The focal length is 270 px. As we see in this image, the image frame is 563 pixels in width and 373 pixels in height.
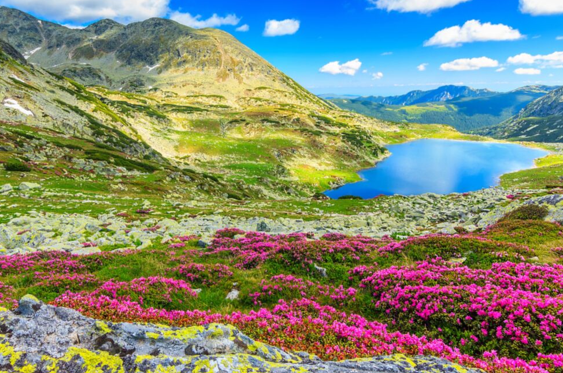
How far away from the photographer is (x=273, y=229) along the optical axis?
26584mm

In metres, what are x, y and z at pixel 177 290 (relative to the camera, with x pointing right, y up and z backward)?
(-3.68, -3.66, -9.59)

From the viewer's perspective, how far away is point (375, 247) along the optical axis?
1488cm

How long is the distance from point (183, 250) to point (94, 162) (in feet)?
156

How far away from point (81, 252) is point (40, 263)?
281 centimetres

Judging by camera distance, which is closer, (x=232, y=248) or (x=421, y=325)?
(x=421, y=325)

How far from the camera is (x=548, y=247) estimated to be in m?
12.9

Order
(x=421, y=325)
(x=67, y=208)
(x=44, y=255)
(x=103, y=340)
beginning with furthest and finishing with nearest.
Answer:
(x=67, y=208), (x=44, y=255), (x=421, y=325), (x=103, y=340)

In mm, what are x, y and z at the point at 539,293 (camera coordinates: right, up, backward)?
(8030, -3331, -8633)

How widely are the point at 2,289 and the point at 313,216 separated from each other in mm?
29922

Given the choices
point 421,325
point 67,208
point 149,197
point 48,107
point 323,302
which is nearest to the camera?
point 421,325

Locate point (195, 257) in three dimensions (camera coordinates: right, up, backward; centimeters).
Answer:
(-471, -387, -1483)

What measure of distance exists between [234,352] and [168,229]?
21107 mm

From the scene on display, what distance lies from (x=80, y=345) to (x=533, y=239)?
62.5 feet

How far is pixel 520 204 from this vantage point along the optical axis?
2439 centimetres

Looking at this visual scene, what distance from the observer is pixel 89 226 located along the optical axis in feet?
73.3

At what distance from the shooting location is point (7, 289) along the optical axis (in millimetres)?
9597

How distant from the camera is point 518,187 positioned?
70.6 meters

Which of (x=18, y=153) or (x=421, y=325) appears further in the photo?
(x=18, y=153)

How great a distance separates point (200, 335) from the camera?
5.65 meters

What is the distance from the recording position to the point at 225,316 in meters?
7.52

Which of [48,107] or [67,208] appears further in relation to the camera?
[48,107]

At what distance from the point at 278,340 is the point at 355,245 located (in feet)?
30.7
